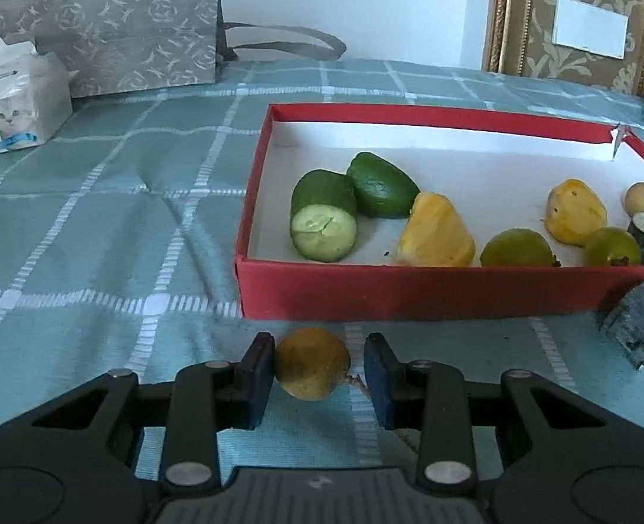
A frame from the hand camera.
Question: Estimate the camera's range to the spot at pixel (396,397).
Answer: 9.7 centimeters

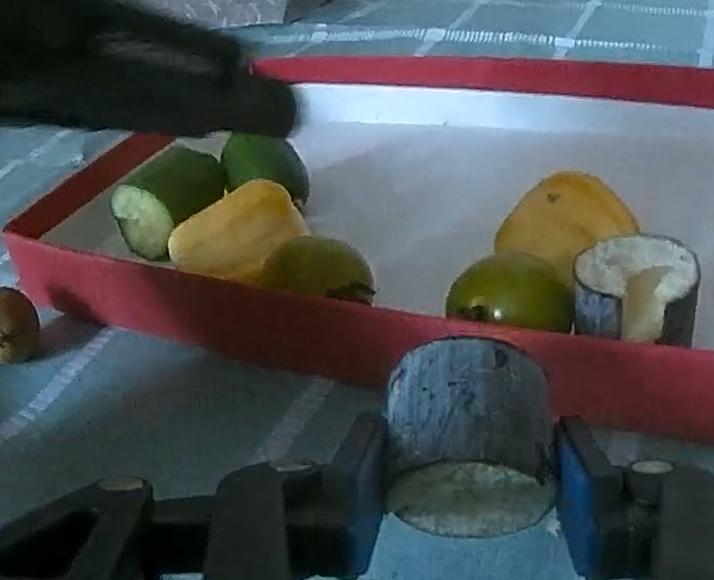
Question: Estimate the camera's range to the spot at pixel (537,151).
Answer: 33.6 centimeters

